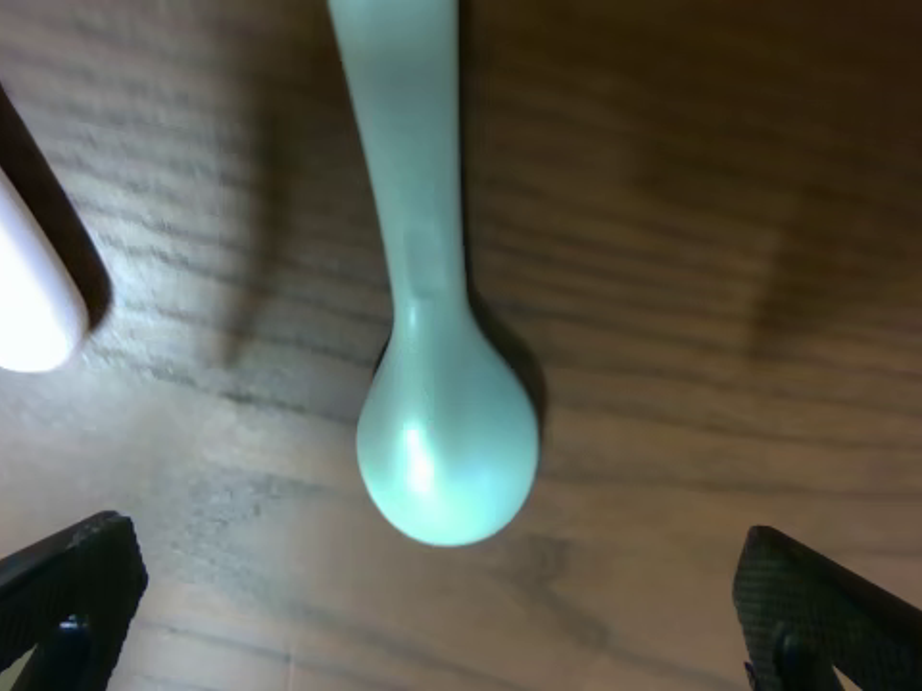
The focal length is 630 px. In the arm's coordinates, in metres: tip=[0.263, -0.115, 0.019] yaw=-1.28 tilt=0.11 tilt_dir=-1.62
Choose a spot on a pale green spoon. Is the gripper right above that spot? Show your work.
Pale green spoon: at (448, 419)
Going straight down, the gripper lands at: (414, 468)
Offset right in the picture ≈ 0.006 m
Offset up in the picture ≈ 0.010 m
Picture right, in the arm's axes = (cos(yaw), sin(yaw)) = (cos(-1.28), sin(-1.28)) = (0.287, -0.958)
Picture up, in the arm's axes = (-sin(yaw), cos(yaw)) = (0.958, 0.287)
Move = offset right × picture right + offset up × picture up = 0.006 × (0.287, -0.958) + 0.010 × (0.958, 0.287) = (0.011, -0.003) m
New position = tip + move = (0.263, -0.115) + (0.011, -0.003) = (0.274, -0.118) m
Length of the move = √(0.011² + (-0.003)²) = 0.011 m
Lined up (within 0.02 m)? 0.011 < 0.02, so yes
